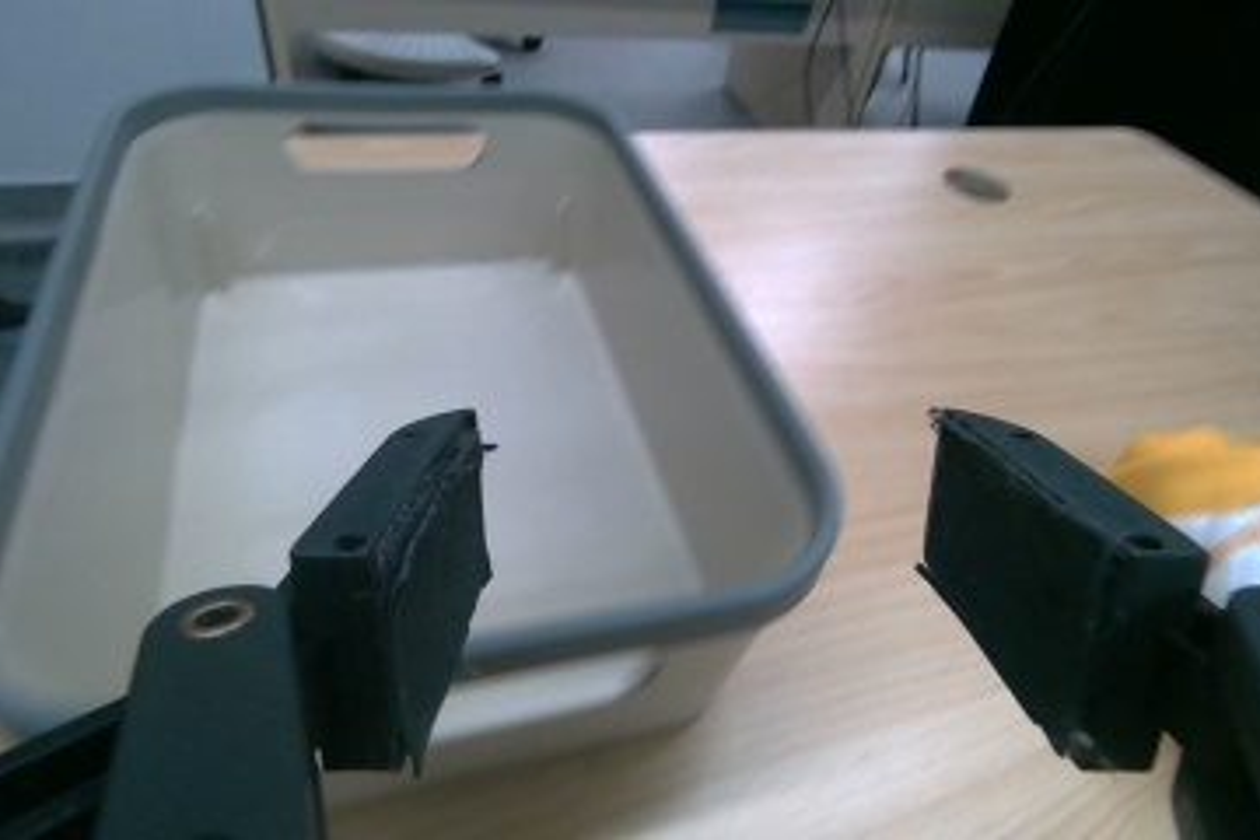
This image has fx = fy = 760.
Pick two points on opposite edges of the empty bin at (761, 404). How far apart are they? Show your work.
Physical size ≈ 21.2 cm
Edge pixels: (11, 383), (832, 474)
Size in pixels = sqrt((832 - 11)^2 + (474 - 383)^2) = 826 px
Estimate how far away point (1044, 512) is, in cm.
7.6
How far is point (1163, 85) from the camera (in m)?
1.051
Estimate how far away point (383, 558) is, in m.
0.068
